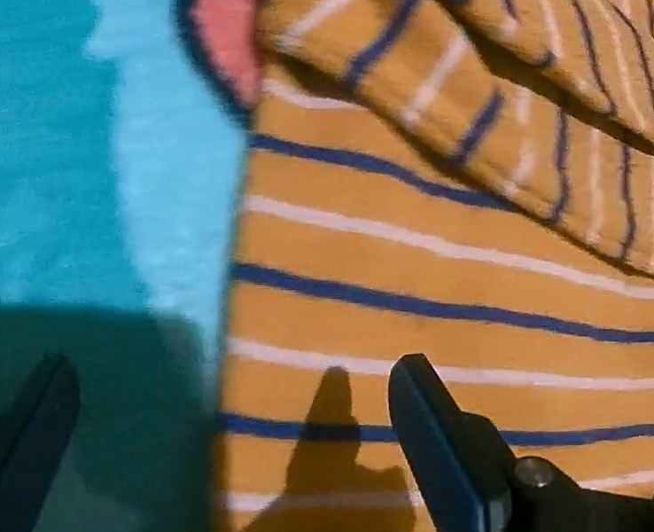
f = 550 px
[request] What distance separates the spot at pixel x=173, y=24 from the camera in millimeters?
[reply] 173 millimeters
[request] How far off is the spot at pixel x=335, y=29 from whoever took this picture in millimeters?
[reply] 168 millimeters
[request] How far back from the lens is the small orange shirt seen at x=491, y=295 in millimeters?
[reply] 185 millimeters
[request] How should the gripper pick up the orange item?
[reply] Pinch a folded edge gently and lift slowly so the surface underneath isn't dragged along.
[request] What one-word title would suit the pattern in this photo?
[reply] Stripes
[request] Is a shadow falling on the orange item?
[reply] Yes, near the bottom.
